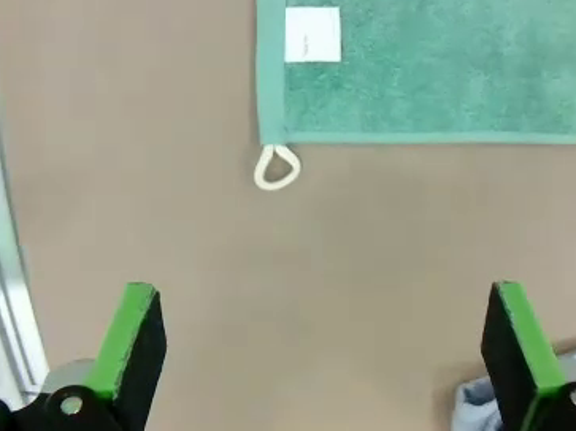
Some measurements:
To fit around the small white tag, the fingers should spread 3.2 cm.
Measured from the camera, the small white tag is 33.0 cm away.
